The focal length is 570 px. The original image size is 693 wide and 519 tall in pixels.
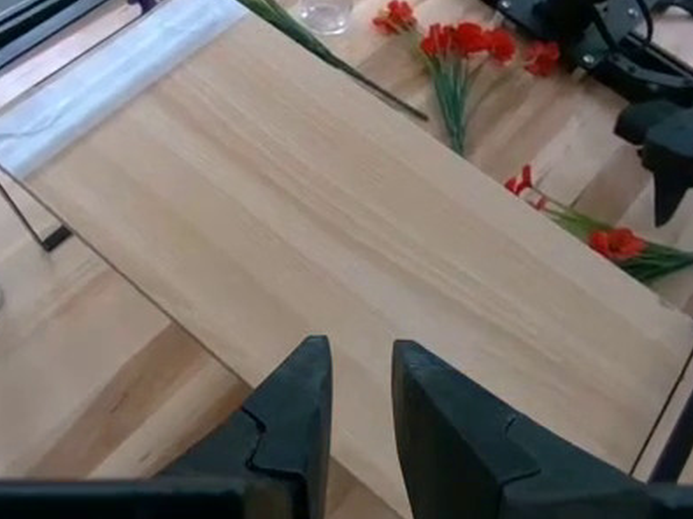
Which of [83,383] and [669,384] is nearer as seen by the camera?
[669,384]

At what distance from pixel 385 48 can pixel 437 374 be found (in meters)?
0.573

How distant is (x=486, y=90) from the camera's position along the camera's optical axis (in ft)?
1.974

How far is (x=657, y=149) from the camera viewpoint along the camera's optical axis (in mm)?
456

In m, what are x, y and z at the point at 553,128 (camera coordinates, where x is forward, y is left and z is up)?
(0.594, -0.211, 0.133)

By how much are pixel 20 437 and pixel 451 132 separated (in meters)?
0.452

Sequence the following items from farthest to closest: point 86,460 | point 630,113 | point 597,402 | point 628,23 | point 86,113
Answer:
point 628,23 → point 630,113 → point 86,460 → point 86,113 → point 597,402

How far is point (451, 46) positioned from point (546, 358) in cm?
39.5

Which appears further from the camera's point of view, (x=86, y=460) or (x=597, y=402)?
(x=86, y=460)

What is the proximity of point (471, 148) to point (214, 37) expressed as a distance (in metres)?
0.281

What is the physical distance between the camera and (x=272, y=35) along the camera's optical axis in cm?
39.2

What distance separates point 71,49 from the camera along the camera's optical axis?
0.372m

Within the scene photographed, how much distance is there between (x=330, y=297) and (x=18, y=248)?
0.293 meters

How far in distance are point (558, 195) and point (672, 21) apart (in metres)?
0.324

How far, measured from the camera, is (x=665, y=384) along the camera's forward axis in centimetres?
32.2

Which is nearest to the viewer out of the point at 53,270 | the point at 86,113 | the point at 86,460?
the point at 86,113

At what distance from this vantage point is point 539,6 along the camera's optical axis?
0.632 metres

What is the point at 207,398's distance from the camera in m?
0.420

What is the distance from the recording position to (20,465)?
379 millimetres

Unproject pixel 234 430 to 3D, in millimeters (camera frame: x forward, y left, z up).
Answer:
(68, 14, -21)

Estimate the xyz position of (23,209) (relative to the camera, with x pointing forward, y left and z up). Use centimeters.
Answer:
(46.1, 27.1, 4.2)

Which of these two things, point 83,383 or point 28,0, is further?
point 28,0

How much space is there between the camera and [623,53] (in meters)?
0.633
